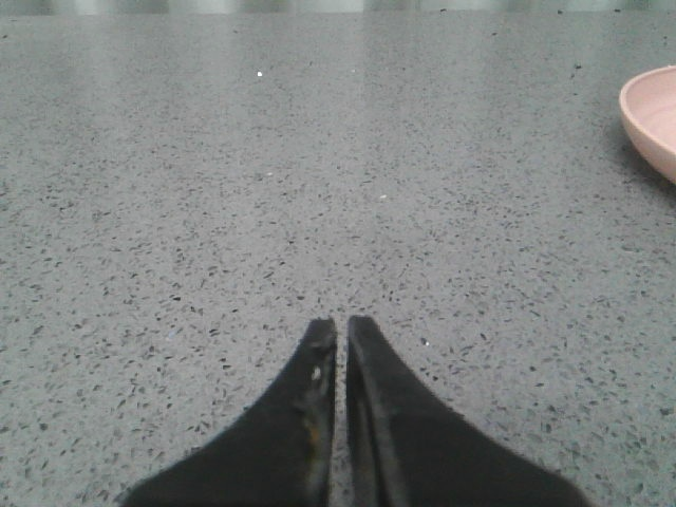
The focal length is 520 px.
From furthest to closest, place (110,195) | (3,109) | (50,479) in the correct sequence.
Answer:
(3,109) → (110,195) → (50,479)

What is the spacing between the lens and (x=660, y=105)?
12.07 inches

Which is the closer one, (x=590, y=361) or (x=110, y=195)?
(x=590, y=361)

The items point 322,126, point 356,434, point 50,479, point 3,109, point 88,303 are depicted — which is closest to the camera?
point 356,434

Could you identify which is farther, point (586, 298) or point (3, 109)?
point (3, 109)

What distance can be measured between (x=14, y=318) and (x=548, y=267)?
20.4 cm

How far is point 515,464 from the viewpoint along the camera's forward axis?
0.063 m

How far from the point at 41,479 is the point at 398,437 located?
120 mm

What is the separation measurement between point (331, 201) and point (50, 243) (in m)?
0.126

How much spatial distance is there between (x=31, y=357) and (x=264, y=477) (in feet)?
0.488

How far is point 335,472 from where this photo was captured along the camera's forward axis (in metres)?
0.137

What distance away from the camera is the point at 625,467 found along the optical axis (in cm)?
14.1

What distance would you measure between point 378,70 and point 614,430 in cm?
33.5

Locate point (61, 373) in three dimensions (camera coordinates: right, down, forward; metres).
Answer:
(-0.089, 0.045, 0.170)

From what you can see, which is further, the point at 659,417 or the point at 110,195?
the point at 110,195

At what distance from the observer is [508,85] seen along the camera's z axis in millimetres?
390

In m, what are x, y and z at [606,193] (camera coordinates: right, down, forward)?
(0.131, -0.019, 0.257)

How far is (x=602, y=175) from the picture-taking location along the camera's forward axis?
271mm

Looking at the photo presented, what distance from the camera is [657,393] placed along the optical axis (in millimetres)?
161

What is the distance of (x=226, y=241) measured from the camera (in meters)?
0.228

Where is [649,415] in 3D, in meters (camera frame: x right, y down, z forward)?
(0.091, 0.054, 0.154)

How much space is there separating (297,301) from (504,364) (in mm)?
76

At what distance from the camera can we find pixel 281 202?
0.837 feet
